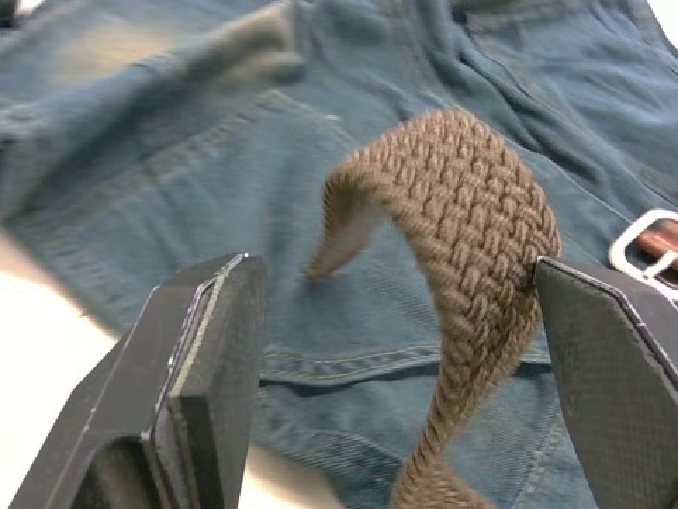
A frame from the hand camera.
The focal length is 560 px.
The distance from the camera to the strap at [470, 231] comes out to 9.6 cm.
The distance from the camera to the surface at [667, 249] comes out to 25.9 cm.
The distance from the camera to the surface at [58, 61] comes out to 30.7 cm.
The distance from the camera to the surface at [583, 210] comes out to 28.1 cm.
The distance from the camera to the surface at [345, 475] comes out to 17.9 cm.
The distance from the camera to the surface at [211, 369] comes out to 6.3 cm.
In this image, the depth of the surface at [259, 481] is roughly 18.0 cm.
